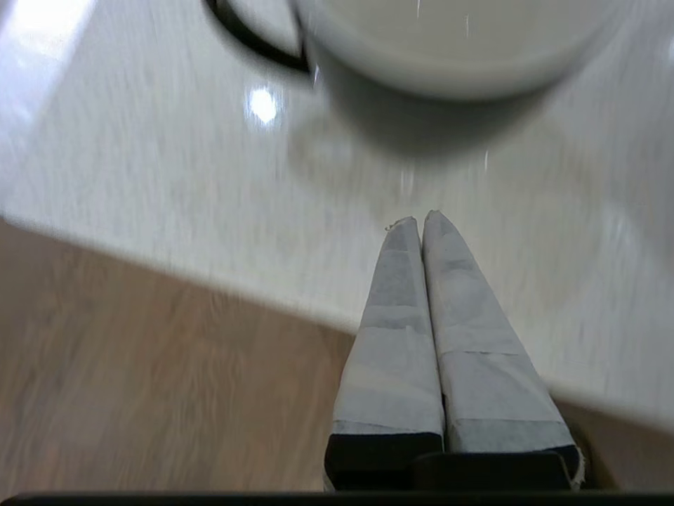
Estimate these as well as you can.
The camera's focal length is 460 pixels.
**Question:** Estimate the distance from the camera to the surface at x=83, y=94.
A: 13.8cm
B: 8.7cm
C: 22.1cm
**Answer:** C

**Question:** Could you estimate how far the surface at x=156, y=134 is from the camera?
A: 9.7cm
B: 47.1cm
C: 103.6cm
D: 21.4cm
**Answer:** D

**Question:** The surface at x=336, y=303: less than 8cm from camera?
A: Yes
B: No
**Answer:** B

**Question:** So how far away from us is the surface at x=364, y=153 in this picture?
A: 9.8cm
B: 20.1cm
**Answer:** B

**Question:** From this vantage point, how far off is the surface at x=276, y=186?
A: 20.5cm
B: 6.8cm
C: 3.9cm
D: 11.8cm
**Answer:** A

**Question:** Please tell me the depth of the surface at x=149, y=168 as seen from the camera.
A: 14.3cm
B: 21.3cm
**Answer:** B

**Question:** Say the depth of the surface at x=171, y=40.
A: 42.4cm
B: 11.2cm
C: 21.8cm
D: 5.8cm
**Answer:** C

